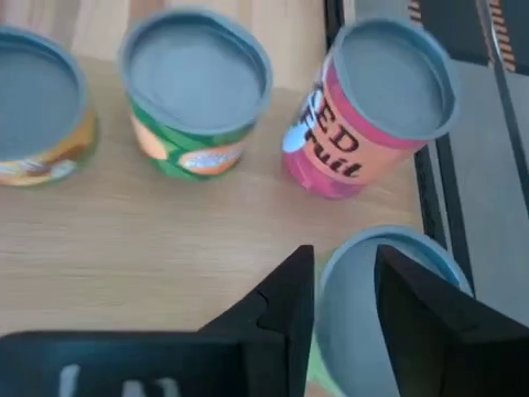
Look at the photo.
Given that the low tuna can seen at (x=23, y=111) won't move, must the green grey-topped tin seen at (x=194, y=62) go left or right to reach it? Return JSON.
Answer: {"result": "left"}
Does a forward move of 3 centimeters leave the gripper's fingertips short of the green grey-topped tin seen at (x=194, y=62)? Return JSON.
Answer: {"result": true}
